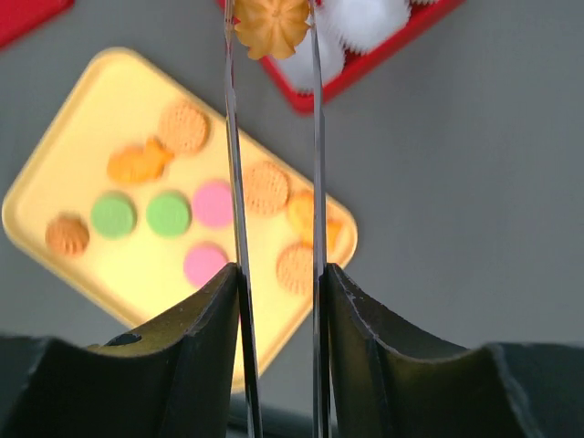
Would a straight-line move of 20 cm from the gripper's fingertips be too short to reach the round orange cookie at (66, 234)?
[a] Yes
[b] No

[a]

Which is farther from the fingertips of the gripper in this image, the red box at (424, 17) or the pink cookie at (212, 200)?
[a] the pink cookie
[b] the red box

[b]

